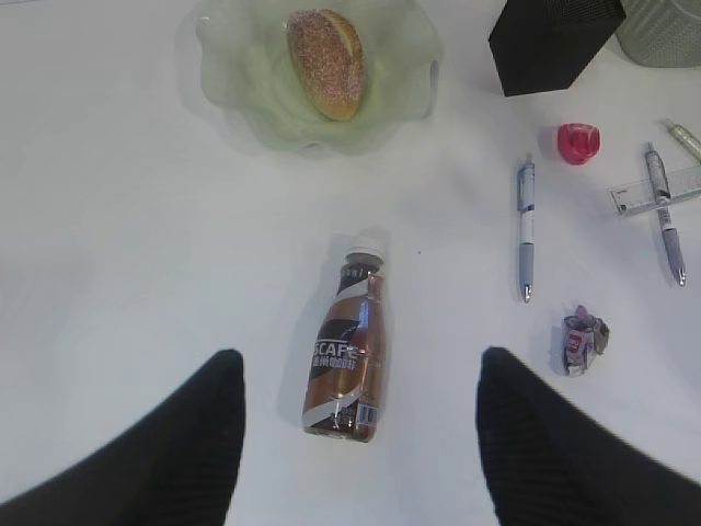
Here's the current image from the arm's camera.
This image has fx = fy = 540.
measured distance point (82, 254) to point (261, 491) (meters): 0.250
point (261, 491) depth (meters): 0.429
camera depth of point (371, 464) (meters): 0.442
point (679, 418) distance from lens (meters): 0.477
